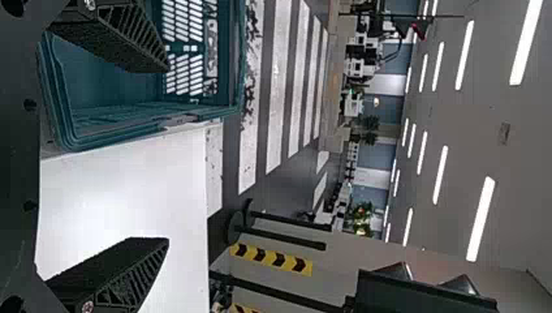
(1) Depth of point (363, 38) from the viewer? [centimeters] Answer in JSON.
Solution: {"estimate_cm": 846.1}
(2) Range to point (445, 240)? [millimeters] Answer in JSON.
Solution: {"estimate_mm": 4993}
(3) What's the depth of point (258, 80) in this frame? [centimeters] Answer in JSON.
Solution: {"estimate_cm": 282.9}
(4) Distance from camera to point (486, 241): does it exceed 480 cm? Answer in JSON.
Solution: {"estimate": false}
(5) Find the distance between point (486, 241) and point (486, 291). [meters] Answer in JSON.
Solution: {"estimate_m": 1.473}
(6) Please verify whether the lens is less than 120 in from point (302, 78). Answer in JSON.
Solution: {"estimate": false}
